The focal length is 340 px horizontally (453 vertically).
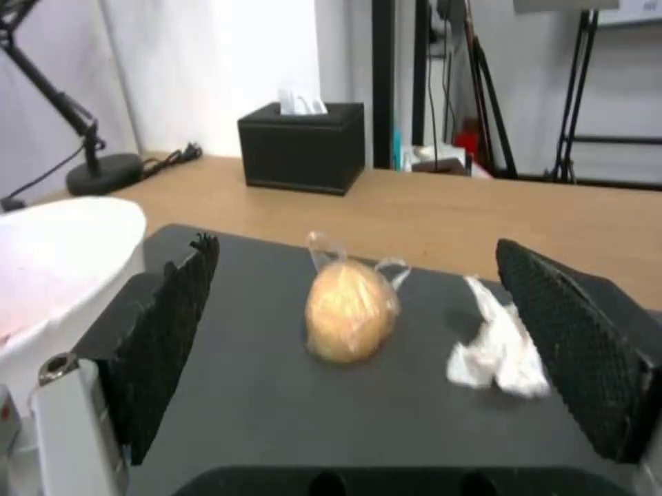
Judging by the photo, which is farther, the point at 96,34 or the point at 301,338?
the point at 96,34

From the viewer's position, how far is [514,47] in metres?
2.354

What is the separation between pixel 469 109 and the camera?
8.654ft

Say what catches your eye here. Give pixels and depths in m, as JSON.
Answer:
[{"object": "knotted bag", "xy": [352, 311], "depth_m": 0.285}]

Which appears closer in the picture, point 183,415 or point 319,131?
point 183,415

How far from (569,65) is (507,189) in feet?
7.645

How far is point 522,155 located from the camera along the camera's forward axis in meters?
2.588

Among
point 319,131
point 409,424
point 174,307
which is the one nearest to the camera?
point 174,307

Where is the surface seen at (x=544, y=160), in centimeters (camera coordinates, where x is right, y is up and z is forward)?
(162.0, 49.0, 253.7)

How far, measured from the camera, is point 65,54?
0.796 metres

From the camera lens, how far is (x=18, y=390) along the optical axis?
20.8cm

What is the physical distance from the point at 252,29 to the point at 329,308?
52.7 centimetres

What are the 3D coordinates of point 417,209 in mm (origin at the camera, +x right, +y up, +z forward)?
(133, 43, 520)

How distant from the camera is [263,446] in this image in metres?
0.261

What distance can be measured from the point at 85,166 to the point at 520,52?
2636mm

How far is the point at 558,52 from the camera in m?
2.257

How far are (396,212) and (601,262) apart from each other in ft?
0.841

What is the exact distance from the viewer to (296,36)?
619mm
